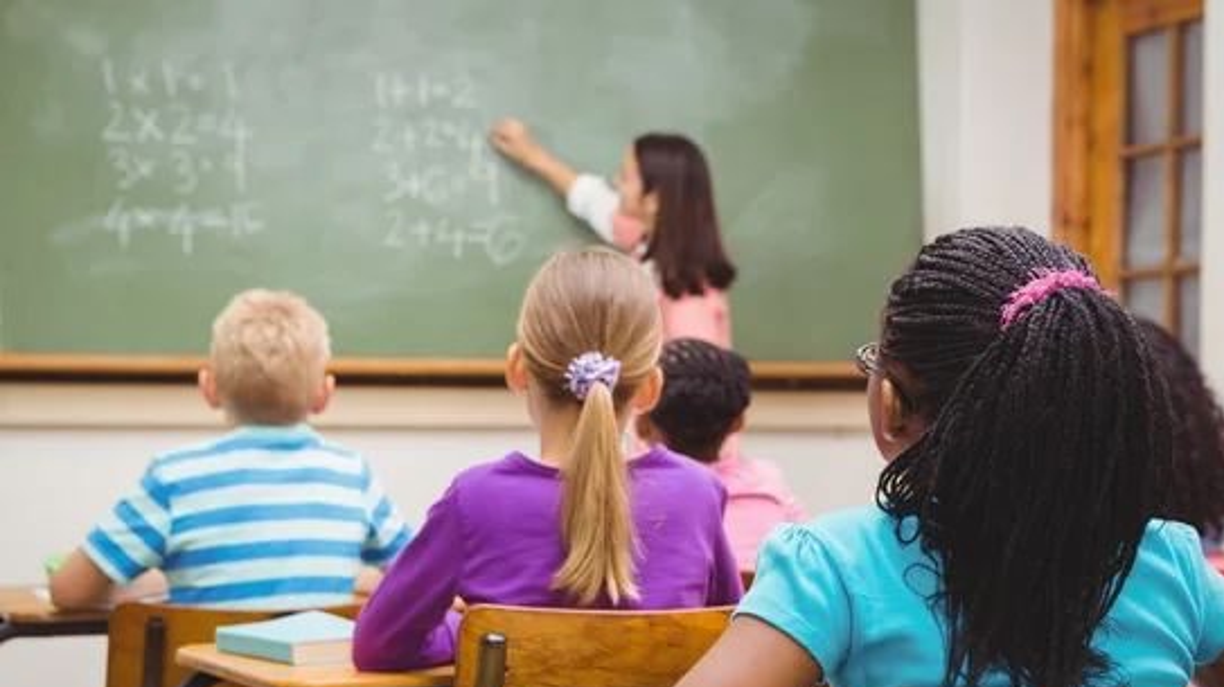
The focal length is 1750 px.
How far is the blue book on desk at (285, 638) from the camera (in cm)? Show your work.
Edge pixels: (214, 642), (352, 634)
True size ≈ 16.6 cm
Apparent size = √((352 − 214)² + (642 − 634)²) = 138 px
Depth = focal length × true size ÷ apparent size = 1750 × 16.6 ÷ 138 = 210.5 cm
